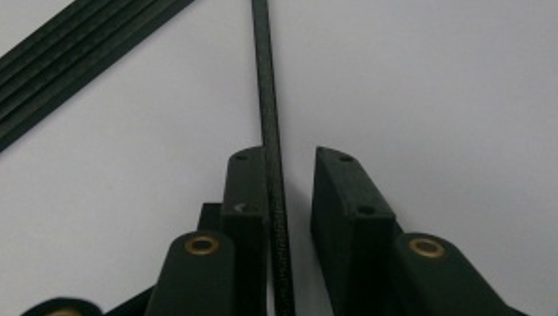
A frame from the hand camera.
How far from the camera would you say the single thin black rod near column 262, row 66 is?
5.3 in
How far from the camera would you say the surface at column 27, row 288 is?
4.3 in
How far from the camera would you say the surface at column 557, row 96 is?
5.2 in
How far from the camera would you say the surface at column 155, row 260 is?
4.4 in
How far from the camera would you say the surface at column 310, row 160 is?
4.9 in
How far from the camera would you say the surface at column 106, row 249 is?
4.5 in
